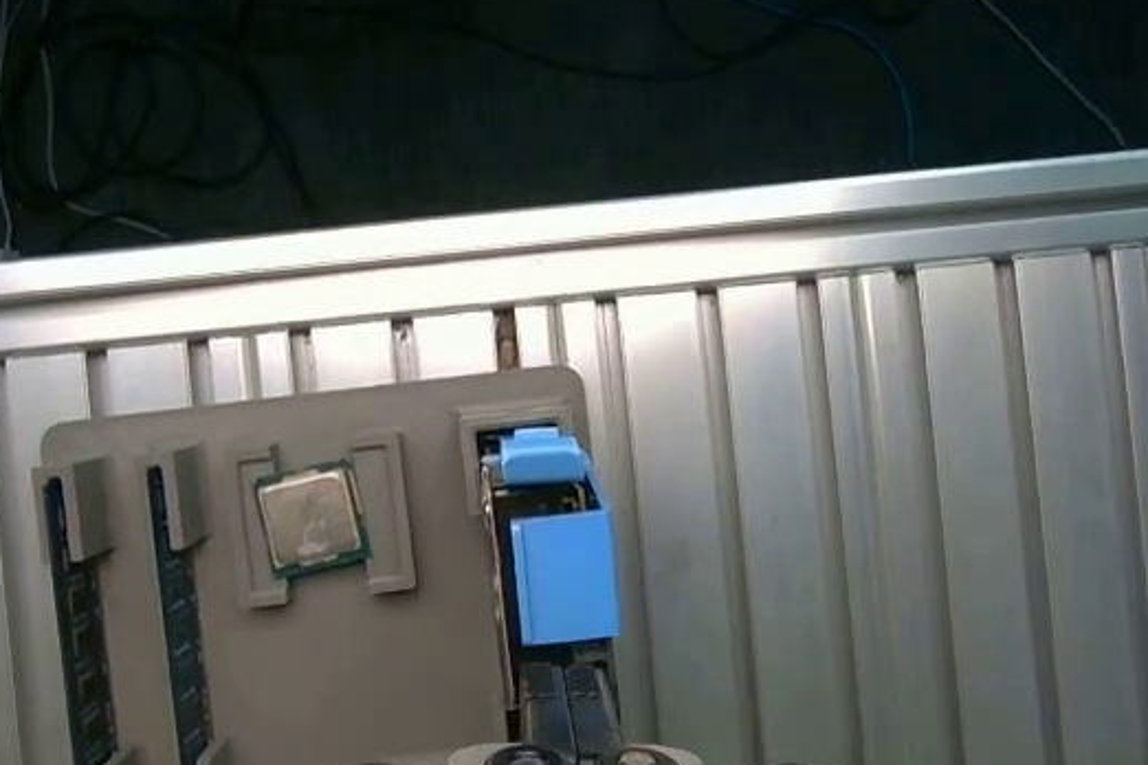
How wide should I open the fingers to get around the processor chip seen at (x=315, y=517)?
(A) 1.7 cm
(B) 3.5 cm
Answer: (B)
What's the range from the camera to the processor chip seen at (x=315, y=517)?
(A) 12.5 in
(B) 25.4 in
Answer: (A)
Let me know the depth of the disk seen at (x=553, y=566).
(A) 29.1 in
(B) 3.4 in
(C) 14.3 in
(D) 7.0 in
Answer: (D)
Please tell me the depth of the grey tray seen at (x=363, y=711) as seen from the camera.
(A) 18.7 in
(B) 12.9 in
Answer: (B)
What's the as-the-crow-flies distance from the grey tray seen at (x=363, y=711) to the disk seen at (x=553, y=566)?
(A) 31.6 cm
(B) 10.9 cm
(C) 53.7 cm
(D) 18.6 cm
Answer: (D)
